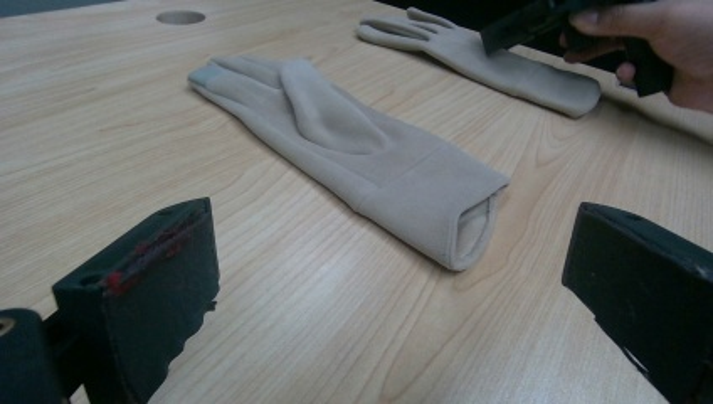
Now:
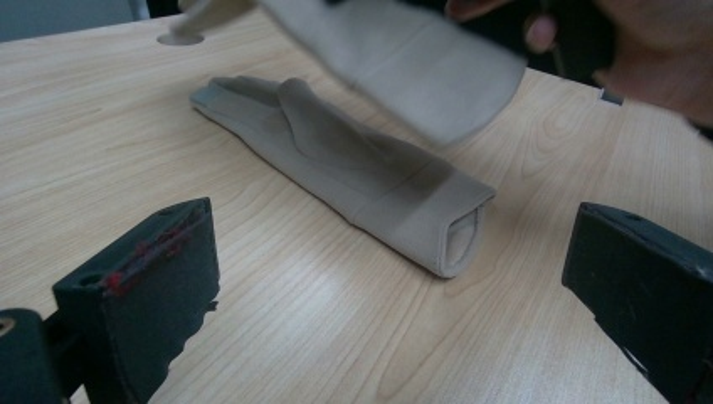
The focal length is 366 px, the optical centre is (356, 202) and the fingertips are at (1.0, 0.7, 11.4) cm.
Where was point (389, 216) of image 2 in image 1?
[396, 204]
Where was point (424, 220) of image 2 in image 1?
[433, 209]
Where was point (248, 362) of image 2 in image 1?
[242, 358]
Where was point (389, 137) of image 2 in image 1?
[397, 121]
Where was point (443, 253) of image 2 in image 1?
[453, 244]
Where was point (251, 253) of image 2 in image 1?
[249, 241]
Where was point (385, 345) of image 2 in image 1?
[390, 342]
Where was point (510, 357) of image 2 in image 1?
[524, 357]
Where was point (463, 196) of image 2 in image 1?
[474, 184]
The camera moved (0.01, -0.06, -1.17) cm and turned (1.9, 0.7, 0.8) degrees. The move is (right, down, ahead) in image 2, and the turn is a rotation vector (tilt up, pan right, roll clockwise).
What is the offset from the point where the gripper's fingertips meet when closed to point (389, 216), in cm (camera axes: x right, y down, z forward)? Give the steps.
Match in image 1: (396, 204)
Lens distortion: small
Corrected for the turn = (396, 204) rotated by (-1.9, -0.7, -0.8) degrees = (392, 216)
Shift in x = 392 - 389 = 3 px, too small to triangulate
Depth by eye ≈ 20.2 cm
Right of the camera = (x - centre x) · depth / focal length = (389 - 356) · 20.2 / 366 = 1.8 cm
Down from the camera = (y - centre y) · depth / focal length = (216 - 202) · 20.2 / 366 = 0.8 cm
Offset = (right, down, depth) - fingertips = (1.8, 0.8, 20.2) - (1.0, 0.7, 11.4) = (0.8, 0.1, 8.8) cm
Is that point where the fingertips would close? no
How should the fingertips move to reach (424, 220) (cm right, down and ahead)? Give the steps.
Match in image 1: (433, 209)
Lens distortion: small
Corrected for the turn = (433, 209) rotated by (-1.9, -0.7, -0.8) degrees = (429, 220)
Shift in x = 429 - 424 = 5 px, too small to triangulate
Depth by eye ≈ 19.7 cm
Right of the camera = (x - centre x) · depth / focal length = (424 - 356) · 19.7 / 366 = 3.7 cm
Down from the camera = (y - centre y) · depth / focal length = (220 - 202) · 19.7 / 366 = 1.0 cm
Offset = (right, down, depth) - fingertips = (3.7, 1.0, 19.7) - (1.0, 0.7, 11.4) = (2.7, 0.3, 8.3) cm
Is that point where the fingertips would close? no
